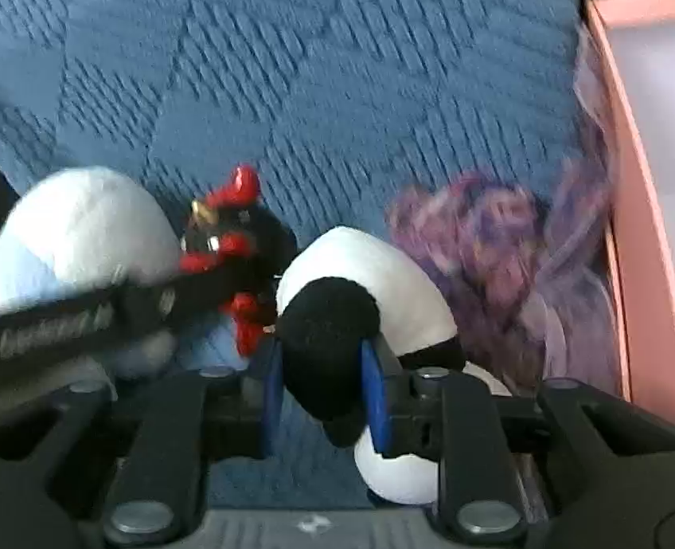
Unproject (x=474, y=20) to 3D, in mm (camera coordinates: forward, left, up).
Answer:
(200, -51, 93)

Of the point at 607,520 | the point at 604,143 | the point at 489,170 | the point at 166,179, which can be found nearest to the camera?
the point at 607,520

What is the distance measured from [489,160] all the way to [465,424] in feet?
0.586

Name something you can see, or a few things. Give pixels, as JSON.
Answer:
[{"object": "black-and-white plush", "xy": [364, 303]}, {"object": "pink box", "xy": [638, 191]}]

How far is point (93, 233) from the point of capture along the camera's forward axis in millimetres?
281

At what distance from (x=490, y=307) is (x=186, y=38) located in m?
0.171

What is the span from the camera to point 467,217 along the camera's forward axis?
246 mm

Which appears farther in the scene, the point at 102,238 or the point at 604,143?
the point at 102,238

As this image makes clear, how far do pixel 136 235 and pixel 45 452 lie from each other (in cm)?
24.4

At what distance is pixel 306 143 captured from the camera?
10.10 inches

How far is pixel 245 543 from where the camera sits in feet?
0.184

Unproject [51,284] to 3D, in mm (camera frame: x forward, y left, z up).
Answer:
(261, 138, -7)

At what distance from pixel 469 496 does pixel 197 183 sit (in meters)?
0.252

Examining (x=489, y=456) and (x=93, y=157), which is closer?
(x=489, y=456)

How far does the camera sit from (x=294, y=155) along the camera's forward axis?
26.3cm

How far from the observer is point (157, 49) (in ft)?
0.790

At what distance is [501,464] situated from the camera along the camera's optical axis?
0.233 feet

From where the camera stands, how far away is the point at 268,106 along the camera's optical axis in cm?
24.9
